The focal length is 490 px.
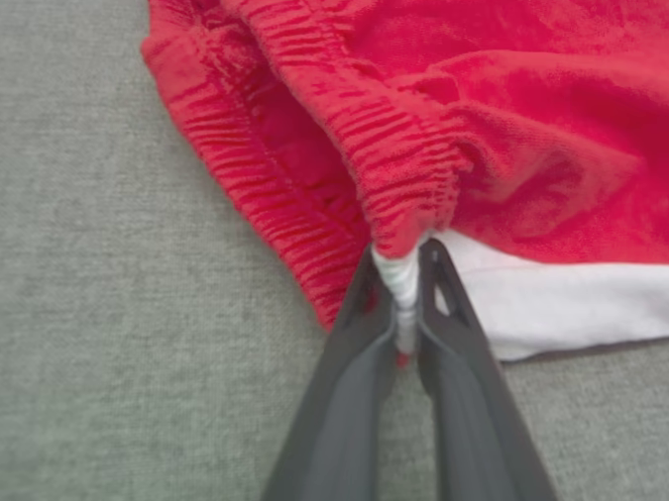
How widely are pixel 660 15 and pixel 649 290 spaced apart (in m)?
0.097

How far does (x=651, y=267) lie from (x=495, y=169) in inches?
1.93

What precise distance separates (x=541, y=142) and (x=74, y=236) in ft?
0.365

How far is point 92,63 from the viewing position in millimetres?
158

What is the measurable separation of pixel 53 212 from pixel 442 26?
0.112 metres

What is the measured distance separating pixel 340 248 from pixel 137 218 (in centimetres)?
5.1

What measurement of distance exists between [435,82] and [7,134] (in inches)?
4.48

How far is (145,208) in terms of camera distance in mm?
127

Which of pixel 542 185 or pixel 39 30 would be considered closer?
pixel 542 185

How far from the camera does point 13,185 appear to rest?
130 mm

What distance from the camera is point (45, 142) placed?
138mm

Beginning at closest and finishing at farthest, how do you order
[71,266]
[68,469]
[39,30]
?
[68,469], [71,266], [39,30]

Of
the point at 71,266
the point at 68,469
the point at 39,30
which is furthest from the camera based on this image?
the point at 39,30

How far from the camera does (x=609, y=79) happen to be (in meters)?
0.116

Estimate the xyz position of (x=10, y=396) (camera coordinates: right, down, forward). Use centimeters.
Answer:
(-6.1, 2.8, 10.4)

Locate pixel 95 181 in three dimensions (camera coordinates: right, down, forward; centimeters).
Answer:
(-5.9, -1.7, 13.1)

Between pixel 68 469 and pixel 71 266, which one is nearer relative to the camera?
pixel 68 469

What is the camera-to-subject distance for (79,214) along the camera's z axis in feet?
0.412

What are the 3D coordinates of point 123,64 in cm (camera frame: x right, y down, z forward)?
(-6.5, -5.8, 15.9)

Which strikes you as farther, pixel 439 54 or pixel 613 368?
pixel 439 54

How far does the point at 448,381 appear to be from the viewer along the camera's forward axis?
7.0 centimetres

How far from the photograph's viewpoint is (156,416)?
10.2 centimetres

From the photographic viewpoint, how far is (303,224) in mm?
118
